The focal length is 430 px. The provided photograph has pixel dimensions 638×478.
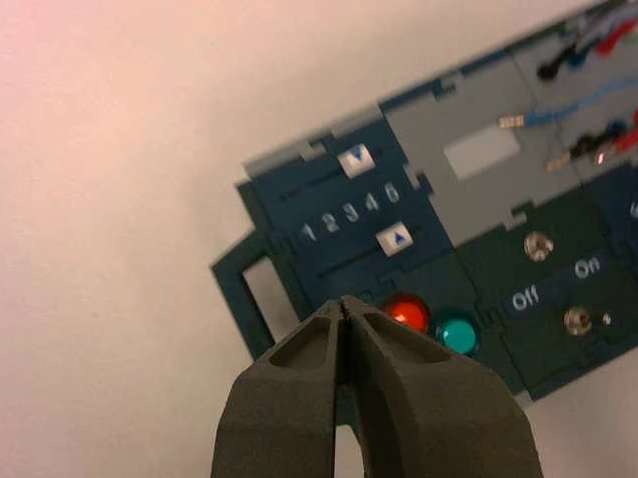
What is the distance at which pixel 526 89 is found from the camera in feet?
0.962

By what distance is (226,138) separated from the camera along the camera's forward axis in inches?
14.65

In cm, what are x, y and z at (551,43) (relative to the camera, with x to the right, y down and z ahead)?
(15.9, -13.5, 29.6)

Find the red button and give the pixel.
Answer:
[407,313]

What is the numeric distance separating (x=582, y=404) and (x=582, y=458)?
0.042 m

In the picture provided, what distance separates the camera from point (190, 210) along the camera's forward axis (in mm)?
364

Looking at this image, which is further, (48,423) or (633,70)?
(48,423)

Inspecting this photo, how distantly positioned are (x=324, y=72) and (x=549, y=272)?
0.244 meters

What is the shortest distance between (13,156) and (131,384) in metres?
0.220

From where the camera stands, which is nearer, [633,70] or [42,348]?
[633,70]

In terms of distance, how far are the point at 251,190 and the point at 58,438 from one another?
10.29 inches

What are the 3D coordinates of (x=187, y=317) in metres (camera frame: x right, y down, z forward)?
(-0.108, 0.065, 0.354)

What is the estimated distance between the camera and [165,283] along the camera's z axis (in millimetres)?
356

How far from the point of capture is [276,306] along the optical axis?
354mm

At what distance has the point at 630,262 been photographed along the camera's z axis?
28.1 centimetres

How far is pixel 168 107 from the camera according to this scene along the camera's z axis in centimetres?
37.4

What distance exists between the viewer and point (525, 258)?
0.280 meters

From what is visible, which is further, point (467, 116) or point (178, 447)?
point (178, 447)
